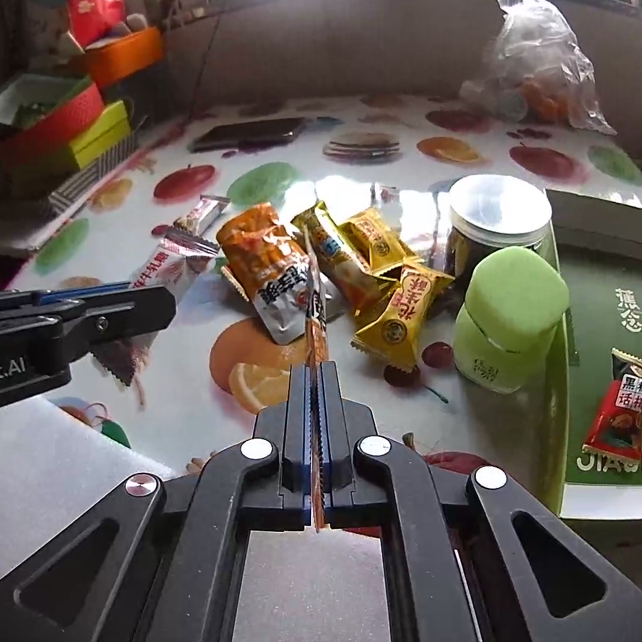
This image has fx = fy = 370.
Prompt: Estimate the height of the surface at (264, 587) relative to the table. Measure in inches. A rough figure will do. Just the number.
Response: 0

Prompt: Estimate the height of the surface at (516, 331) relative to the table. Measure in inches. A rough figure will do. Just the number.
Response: 2

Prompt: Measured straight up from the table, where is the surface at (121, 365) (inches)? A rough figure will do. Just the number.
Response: 3

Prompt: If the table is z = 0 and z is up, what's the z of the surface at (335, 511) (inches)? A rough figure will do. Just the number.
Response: 4

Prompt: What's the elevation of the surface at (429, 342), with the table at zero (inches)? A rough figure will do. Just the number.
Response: 0

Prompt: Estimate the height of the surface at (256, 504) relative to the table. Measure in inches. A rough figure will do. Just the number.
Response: 4

